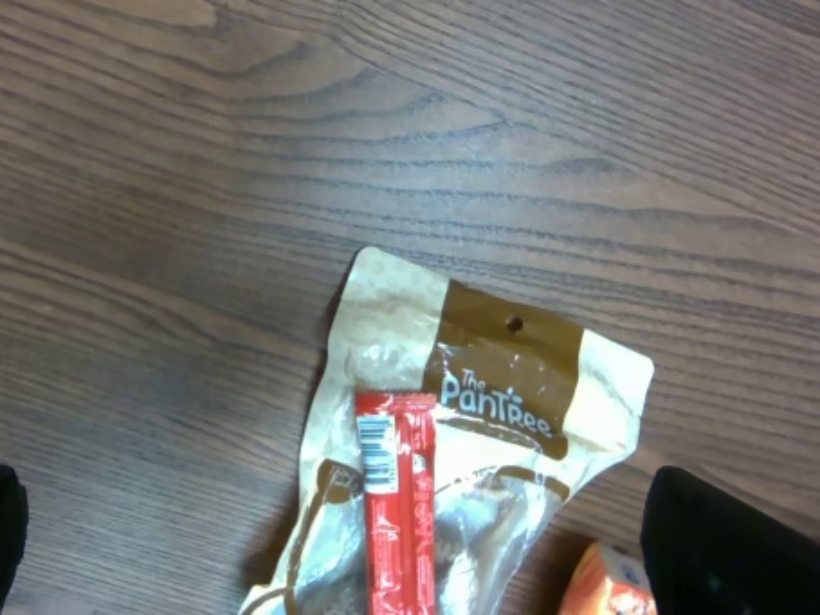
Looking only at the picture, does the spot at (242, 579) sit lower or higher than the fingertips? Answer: lower
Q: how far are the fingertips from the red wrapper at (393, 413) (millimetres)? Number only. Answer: 153
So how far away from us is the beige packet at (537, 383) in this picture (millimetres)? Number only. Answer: 258
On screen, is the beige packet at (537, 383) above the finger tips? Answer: yes
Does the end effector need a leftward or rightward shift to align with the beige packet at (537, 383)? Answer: right
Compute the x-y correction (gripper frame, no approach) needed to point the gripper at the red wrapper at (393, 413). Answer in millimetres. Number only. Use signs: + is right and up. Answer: (29, -81)
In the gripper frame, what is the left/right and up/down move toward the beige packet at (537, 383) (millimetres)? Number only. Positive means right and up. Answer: (94, -77)
